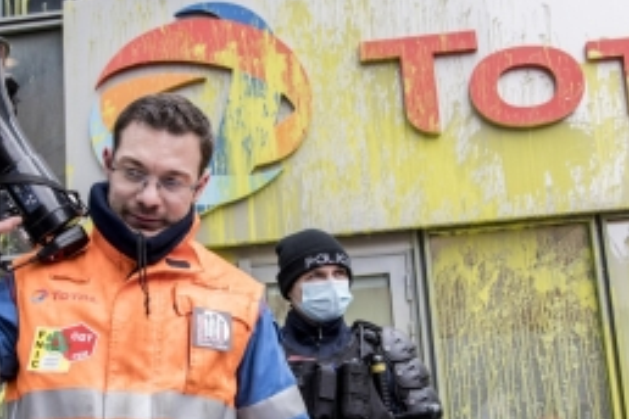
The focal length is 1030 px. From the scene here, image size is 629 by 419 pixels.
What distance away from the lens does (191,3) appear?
6111 millimetres

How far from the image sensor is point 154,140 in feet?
7.43

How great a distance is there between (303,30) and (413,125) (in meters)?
0.86

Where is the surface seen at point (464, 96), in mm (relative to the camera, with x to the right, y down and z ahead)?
(832, -628, 5835)

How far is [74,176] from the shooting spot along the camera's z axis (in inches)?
231

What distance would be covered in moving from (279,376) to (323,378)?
1.60 m

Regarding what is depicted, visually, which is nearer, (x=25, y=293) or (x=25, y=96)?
(x=25, y=293)

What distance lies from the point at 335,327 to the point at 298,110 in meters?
2.00

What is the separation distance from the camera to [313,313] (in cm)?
407

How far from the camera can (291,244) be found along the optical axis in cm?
417

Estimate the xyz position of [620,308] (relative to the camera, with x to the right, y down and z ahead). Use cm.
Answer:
(164, 54, 560)

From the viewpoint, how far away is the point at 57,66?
20.7 ft

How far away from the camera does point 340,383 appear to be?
12.9 ft

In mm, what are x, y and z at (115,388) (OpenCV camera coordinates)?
(-404, 364, 2048)

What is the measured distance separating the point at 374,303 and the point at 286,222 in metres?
0.66

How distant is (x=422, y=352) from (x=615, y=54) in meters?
1.95

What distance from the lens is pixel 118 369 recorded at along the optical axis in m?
2.07

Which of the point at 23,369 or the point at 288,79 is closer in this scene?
the point at 23,369

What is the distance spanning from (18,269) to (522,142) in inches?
155

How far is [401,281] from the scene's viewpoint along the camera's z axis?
18.8 feet
